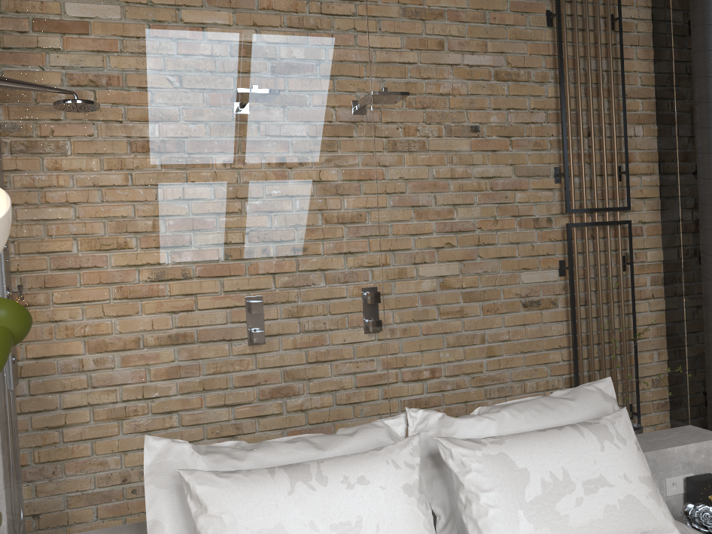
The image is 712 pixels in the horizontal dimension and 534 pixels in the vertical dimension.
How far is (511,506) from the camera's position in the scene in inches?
77.1

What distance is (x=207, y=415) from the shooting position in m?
2.26

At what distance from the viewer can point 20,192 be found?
2.07 m

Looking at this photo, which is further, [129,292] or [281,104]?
[281,104]

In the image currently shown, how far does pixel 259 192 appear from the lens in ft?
7.61

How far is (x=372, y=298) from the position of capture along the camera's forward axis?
2461 millimetres

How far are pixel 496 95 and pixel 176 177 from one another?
1275mm

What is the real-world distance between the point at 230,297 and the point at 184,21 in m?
0.94

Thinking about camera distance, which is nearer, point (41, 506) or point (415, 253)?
point (41, 506)

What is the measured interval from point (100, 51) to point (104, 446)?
128cm

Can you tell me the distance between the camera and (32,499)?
2.09 m

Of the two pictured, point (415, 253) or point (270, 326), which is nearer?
point (270, 326)

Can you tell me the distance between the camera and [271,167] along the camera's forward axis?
2.33m

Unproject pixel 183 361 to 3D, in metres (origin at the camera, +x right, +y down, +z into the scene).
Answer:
(-0.58, 0.32, 2.24)

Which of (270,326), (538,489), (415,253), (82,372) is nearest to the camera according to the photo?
(538,489)

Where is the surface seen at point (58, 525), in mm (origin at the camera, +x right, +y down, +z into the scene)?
(-949, 824, 2111)

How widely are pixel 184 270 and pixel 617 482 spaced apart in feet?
5.08

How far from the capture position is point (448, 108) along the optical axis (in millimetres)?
2558

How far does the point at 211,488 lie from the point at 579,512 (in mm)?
1087

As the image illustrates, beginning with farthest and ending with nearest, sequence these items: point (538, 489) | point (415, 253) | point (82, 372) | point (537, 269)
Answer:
point (537, 269)
point (415, 253)
point (82, 372)
point (538, 489)

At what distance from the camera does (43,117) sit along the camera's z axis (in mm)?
2095

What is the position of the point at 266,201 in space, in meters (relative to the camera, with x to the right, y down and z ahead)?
(-0.31, -0.23, 2.33)

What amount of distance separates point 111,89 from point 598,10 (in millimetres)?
1966
